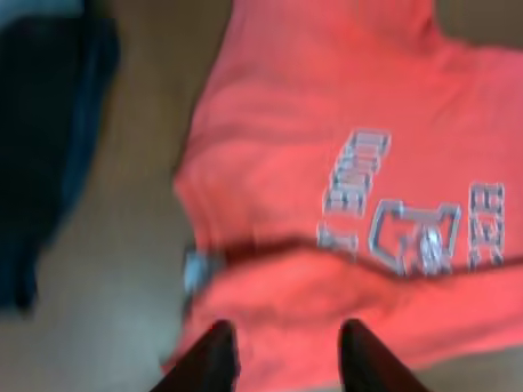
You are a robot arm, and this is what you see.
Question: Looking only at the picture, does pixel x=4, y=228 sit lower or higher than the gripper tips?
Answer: higher

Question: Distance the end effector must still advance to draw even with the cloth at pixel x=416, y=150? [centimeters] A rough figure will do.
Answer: 32 centimeters

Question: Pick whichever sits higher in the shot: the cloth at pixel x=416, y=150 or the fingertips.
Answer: the cloth at pixel x=416, y=150

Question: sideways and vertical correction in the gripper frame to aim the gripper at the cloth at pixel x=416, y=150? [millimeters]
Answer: 138 millimeters to the right, 50 millimeters down

